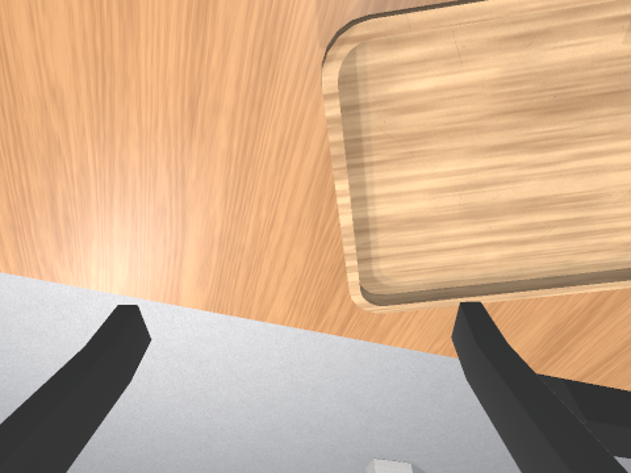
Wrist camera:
The camera sees the tray located at (535,149) at a depth of 17.9 cm.
In this image, the depth of the surface at (195,414) is roughly 162.3 cm.
From the lens, the surface at (183,84) is about 16.5 cm away.
Measured from the camera, the surface at (368,443) is 178.8 cm away.
In this image, the depth of the surface at (447,192) is roughly 19.4 cm.
